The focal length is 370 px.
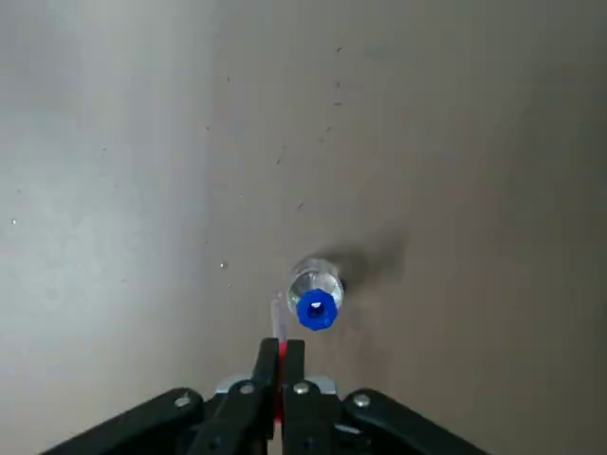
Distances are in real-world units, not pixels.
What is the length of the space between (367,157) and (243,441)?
353 mm

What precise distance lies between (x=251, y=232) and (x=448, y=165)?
23.2 cm

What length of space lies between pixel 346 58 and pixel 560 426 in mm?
514

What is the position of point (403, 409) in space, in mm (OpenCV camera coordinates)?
(27, 49, 98)

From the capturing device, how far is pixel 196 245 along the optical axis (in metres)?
0.417

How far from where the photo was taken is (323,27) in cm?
38.4

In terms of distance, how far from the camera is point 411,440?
8.5 centimetres

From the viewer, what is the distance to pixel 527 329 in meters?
0.437

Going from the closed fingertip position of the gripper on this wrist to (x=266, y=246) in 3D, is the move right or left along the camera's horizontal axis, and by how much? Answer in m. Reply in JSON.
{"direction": "left", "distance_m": 0.035}

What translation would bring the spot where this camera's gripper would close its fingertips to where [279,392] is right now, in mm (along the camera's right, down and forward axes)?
(0, -1, -36)

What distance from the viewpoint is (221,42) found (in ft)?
1.265

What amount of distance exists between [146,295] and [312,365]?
0.212 metres

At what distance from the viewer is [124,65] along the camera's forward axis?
15.27 inches

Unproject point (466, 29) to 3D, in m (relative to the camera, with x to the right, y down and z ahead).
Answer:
(0.171, -0.212, 0.386)

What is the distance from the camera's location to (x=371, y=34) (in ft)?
1.266

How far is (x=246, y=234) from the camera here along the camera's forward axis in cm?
41.6

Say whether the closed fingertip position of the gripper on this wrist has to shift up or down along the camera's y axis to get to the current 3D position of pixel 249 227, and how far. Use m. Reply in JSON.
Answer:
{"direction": "up", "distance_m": 0.056}

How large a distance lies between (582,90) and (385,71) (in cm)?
21.7

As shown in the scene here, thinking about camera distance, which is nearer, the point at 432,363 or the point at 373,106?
the point at 373,106

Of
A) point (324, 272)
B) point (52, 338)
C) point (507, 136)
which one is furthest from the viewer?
point (52, 338)

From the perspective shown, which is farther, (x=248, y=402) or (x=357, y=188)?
(x=357, y=188)

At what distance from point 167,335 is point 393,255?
0.281 meters

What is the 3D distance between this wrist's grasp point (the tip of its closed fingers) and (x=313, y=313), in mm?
170

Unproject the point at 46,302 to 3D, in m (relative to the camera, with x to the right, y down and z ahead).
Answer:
(-0.301, 0.086, 0.425)

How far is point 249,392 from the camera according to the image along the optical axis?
0.107 metres

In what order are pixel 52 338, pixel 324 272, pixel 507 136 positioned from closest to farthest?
1. pixel 324 272
2. pixel 507 136
3. pixel 52 338

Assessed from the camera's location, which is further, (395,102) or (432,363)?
(432,363)
